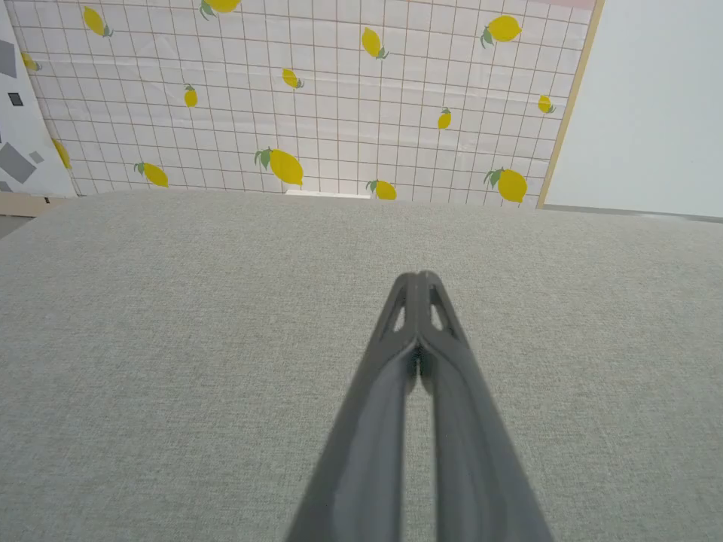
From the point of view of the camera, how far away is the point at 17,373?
24.7 cm

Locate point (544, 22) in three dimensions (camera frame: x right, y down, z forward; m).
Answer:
(0.389, -0.532, 0.716)

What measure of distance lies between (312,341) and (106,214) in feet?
1.031

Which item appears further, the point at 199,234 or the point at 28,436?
the point at 199,234

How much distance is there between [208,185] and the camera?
101.7cm

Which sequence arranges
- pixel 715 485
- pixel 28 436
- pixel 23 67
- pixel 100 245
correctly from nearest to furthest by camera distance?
pixel 715 485, pixel 28 436, pixel 100 245, pixel 23 67

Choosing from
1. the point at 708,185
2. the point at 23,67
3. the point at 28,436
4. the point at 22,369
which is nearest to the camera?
the point at 28,436

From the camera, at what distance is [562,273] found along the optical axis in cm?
32.0

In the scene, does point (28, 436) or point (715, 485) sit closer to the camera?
point (715, 485)

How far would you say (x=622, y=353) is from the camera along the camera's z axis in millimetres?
243

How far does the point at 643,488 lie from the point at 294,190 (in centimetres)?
94.5

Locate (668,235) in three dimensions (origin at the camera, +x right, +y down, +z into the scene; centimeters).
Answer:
(37.1, -4.2, 39.8)

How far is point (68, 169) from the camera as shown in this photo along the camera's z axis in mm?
1028

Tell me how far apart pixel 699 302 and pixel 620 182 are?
981 mm

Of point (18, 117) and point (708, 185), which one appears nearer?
point (18, 117)

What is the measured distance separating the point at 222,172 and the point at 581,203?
3.550ft

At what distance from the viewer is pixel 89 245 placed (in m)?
0.366

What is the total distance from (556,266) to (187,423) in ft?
1.039

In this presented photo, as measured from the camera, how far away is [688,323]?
267 mm

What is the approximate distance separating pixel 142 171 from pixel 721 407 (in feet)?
3.896

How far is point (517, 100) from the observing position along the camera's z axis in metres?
0.810

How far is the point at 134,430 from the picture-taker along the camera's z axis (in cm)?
21.3

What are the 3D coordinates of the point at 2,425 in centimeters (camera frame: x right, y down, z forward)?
(-19.8, 8.6, 21.8)
